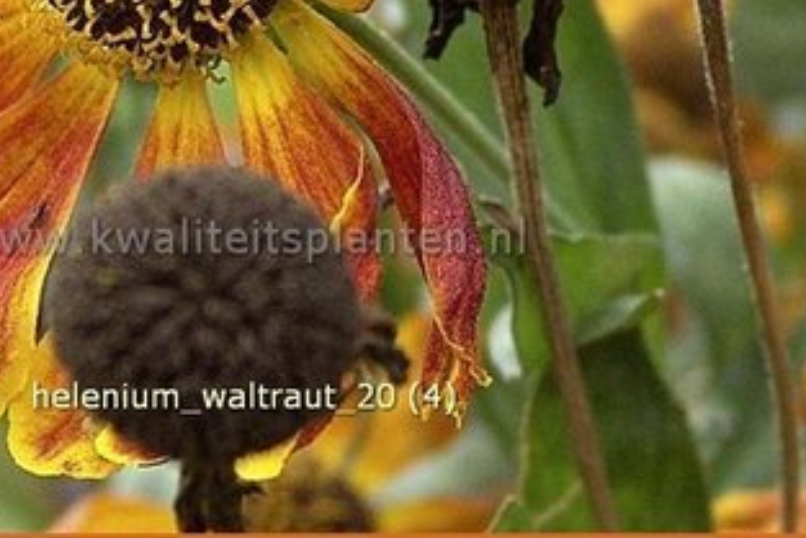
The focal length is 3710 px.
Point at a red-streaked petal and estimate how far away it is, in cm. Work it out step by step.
Location: (413, 189)
Edges: (305, 9), (485, 379)
Size in pixels = sqrt((485 - 305)**2 + (379 - 9)**2) = 411 px
Real size ~ 2.2 cm
Depth = focal length * real size / size in pixels = 3710 * 2.2 / 411 = 19.9 cm
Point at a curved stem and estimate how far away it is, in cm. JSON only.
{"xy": [745, 202], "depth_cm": 20.1}
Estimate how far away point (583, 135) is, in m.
0.231
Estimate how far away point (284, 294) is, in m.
0.171
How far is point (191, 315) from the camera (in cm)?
17.0
